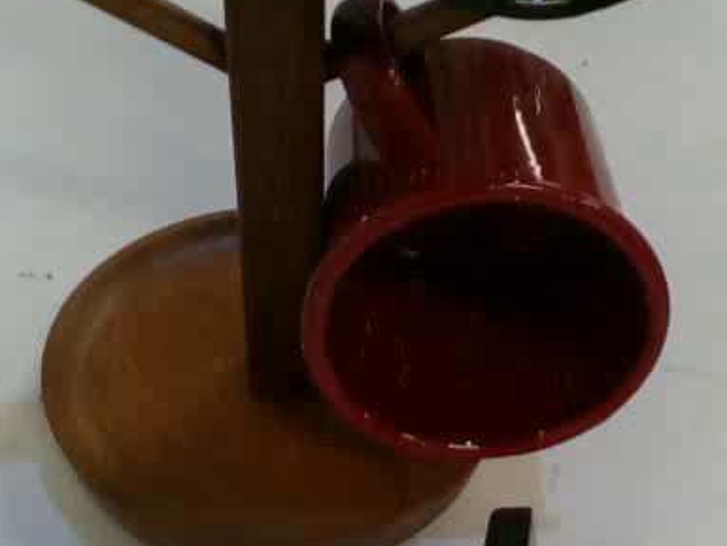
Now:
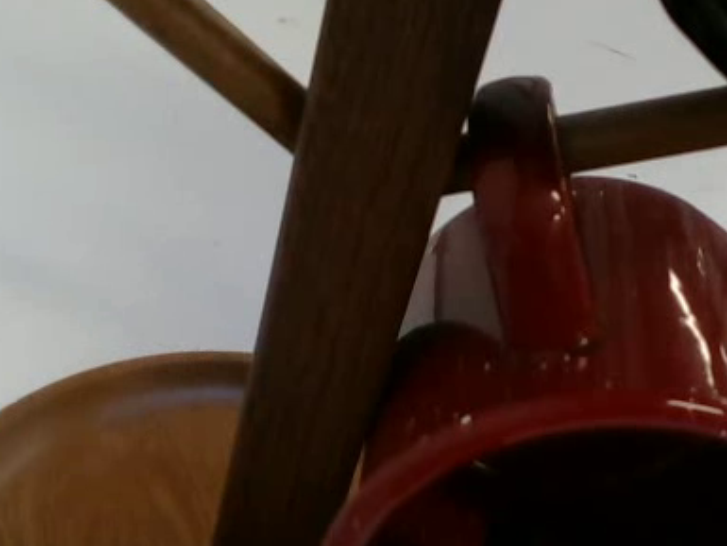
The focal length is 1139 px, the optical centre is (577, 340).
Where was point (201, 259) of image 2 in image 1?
[195, 143]
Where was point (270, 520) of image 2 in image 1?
[277, 311]
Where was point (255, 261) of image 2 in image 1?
hidden
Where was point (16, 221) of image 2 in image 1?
[52, 140]
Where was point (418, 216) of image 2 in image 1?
[312, 99]
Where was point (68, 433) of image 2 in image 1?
[133, 286]
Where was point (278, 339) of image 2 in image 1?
[249, 192]
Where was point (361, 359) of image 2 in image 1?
[304, 196]
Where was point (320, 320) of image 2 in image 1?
[271, 175]
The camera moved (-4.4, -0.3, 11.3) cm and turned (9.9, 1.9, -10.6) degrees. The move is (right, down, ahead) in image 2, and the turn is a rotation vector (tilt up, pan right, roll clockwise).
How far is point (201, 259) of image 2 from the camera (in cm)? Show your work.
In image 1: (195, 143)
Lens distortion: small
Without the rotation = (195, 143) rotated by (-9.9, -1.9, 10.6) degrees = (185, 270)
Shift in x = 185 − 201 = -16 px
Pixels from centre = 185 − 577 = -392 px
Depth = (focal length × move right − pixels from centre × move ahead) ÷ shift = (1139 × (-4.4) − (-392) × 11.3) ÷ (-16) = (-5011.6 − (-4429.6)) ÷ (-16) = -582 ÷ (-16) = 36.4 cm
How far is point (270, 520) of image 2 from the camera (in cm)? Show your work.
In image 1: (277, 311)
Lens distortion: small
Without the rotation = (277, 311) rotated by (-9.9, -1.9, 10.6) degrees = (227, 449)
Shift in y = 449 − 520 = -71 px
Pixels from centre = 449 − 340 = 109 px
Depth = (focal length × move down − pixels from centre × move ahead) ÷ shift = (1139 × (-0.3) − 109 × 11.3) ÷ (-71) = (-341.7 − 1231.7) ÷ (-71) = -1573.4 ÷ (-71) = 22.2 cm
